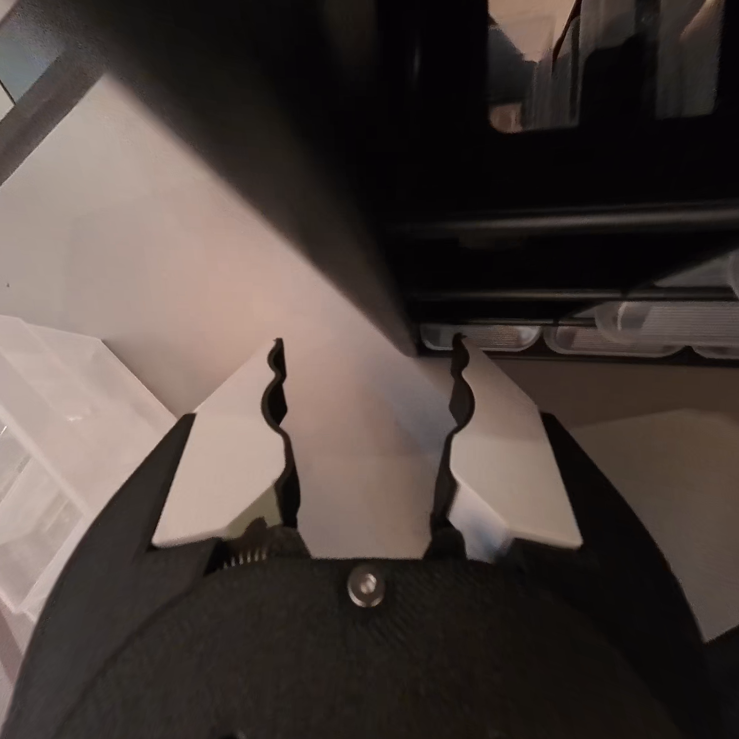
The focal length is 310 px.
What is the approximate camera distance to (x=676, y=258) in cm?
6.7

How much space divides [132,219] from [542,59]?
0.29 metres

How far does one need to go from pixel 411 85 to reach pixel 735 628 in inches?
12.16

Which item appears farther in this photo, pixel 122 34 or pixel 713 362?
pixel 713 362

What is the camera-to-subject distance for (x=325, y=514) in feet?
0.71

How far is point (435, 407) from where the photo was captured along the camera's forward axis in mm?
206

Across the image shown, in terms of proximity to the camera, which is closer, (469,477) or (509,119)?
(469,477)

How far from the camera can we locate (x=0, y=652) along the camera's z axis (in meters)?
0.26

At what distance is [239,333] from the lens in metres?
0.23

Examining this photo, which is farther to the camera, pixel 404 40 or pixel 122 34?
pixel 404 40

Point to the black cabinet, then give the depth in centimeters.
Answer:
(320,120), 3.0 centimeters

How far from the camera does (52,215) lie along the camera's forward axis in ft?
0.86

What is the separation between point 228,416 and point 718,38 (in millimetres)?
129

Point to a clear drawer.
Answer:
(492, 338)

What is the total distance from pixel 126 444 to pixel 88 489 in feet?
0.14

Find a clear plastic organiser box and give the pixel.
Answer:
(48, 420)

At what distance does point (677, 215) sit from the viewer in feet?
0.15

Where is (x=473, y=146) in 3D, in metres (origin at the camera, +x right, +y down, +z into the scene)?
(0.022, -0.047, 0.066)

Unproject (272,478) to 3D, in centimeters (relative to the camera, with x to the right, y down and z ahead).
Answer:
(-2.2, 2.5, 7.0)

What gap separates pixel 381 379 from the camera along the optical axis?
213 mm
